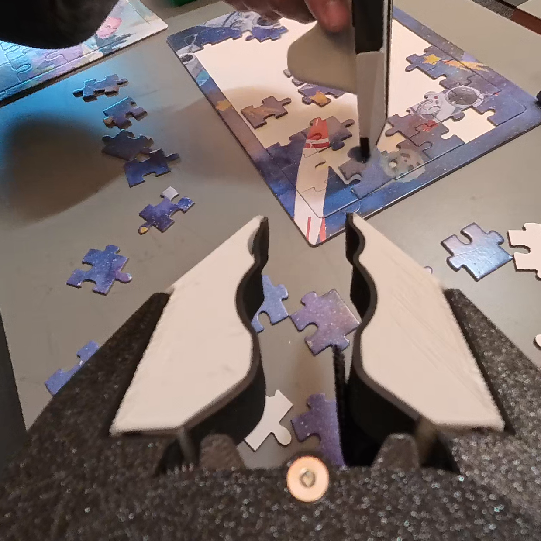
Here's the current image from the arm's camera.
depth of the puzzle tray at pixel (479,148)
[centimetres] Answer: 23.4 cm
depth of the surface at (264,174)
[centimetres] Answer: 26.0 cm
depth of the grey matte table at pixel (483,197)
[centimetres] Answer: 21.6 cm
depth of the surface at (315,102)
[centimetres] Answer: 28.7 cm
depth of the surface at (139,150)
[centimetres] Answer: 29.5 cm
